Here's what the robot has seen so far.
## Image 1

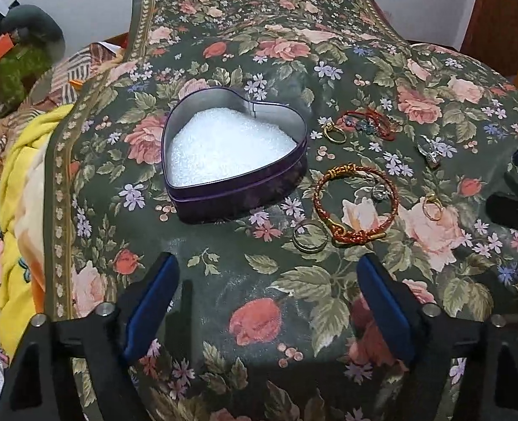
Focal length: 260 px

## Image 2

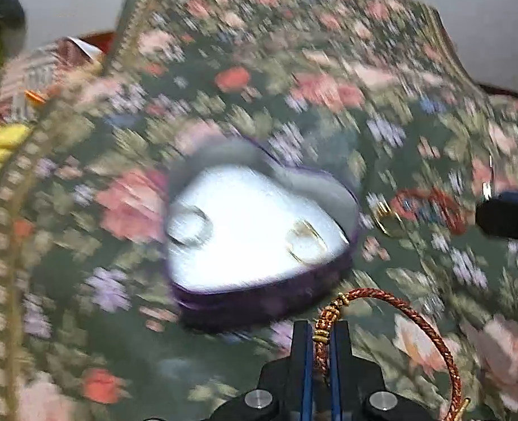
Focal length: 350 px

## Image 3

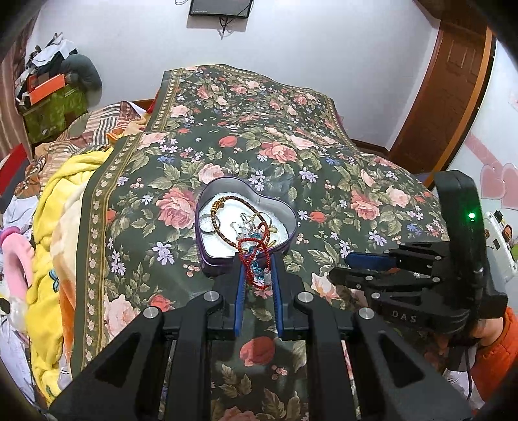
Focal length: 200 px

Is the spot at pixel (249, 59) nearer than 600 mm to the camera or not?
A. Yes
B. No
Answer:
B.
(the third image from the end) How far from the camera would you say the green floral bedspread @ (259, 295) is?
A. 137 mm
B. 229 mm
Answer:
A.
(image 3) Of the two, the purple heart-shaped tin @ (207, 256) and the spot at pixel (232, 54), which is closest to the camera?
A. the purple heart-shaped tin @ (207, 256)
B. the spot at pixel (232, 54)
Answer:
A.
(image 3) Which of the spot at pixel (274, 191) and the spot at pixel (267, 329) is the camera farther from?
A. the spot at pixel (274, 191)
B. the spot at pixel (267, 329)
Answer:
A.
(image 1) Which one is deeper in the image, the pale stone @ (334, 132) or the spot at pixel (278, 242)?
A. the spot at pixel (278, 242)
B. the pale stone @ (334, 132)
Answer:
B.
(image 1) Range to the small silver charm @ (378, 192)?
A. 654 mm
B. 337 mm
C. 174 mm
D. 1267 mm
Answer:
C.
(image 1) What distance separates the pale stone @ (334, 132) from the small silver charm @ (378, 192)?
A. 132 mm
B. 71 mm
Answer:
B.
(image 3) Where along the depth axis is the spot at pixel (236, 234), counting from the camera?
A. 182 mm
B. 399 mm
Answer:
A.
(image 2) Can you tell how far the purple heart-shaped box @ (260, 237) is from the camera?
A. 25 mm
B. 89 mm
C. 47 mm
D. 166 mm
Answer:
D.
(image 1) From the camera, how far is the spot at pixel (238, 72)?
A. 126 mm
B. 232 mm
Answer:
B.
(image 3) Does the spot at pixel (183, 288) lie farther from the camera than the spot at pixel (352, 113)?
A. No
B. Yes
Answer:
A.
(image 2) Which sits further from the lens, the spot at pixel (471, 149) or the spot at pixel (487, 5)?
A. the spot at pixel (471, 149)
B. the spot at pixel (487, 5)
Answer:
B.
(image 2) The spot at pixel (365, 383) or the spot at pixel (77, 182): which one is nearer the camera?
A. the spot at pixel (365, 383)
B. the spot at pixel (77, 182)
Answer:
A.
